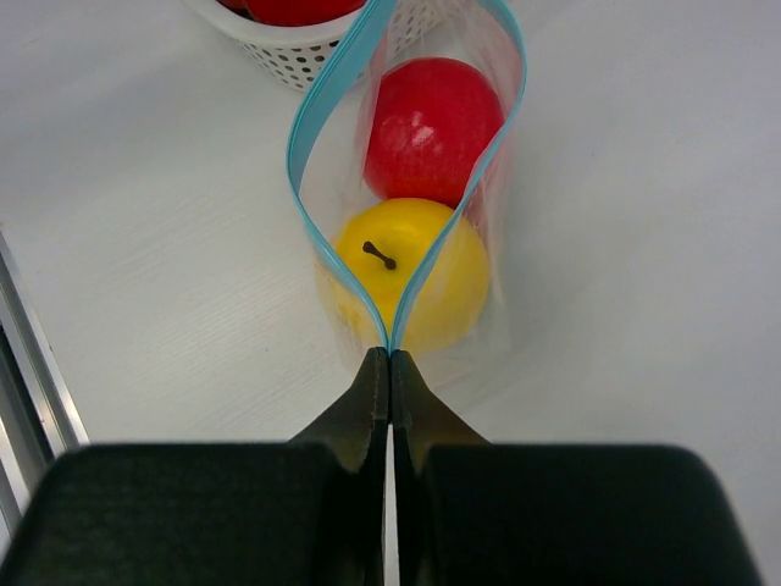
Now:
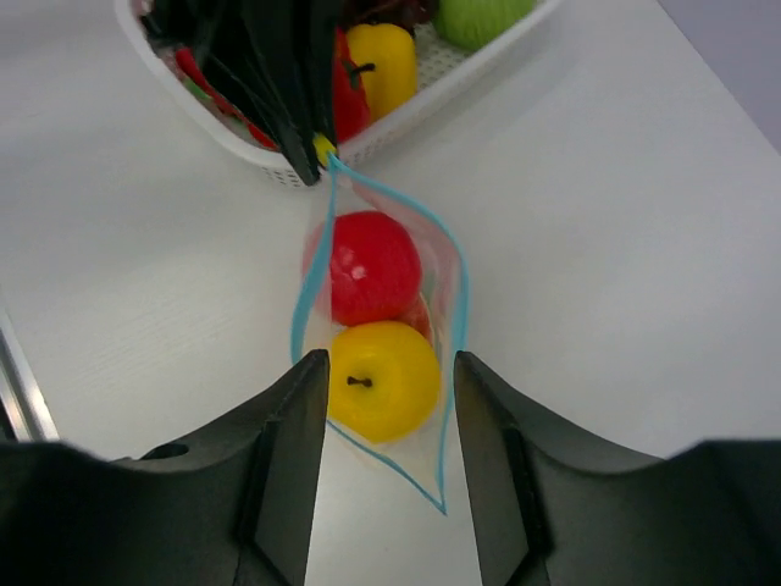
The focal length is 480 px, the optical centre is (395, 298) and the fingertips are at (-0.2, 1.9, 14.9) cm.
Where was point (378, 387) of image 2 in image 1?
[402, 273]
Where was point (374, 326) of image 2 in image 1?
[418, 202]
